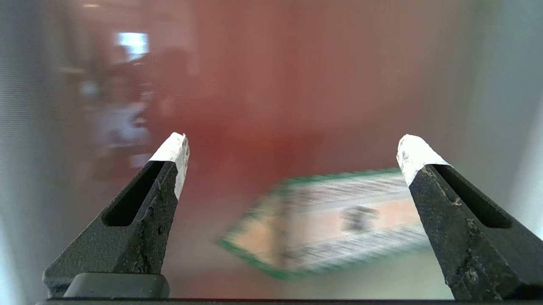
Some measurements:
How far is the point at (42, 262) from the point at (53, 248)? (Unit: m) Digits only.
0.016
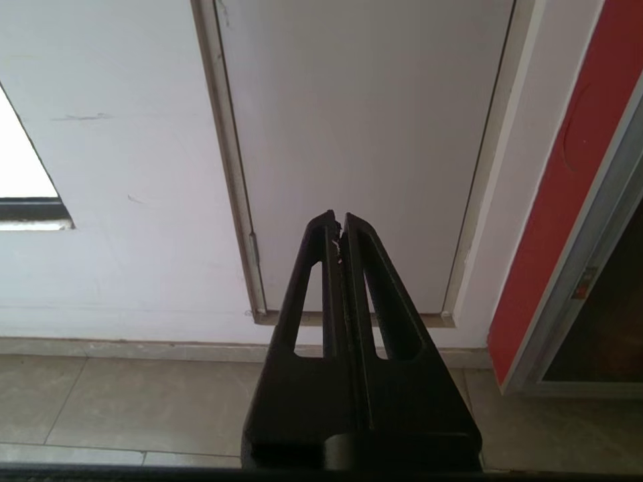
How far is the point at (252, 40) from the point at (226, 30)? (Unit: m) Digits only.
0.048
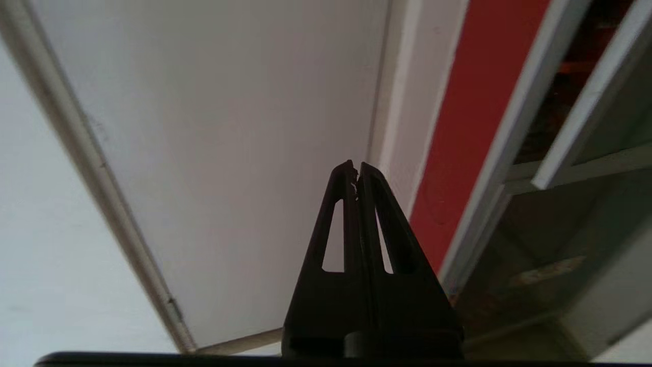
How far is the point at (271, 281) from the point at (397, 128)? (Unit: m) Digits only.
0.533
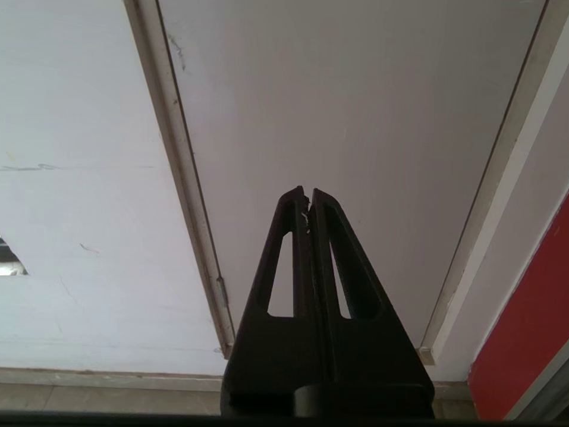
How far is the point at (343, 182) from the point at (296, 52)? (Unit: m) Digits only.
0.244
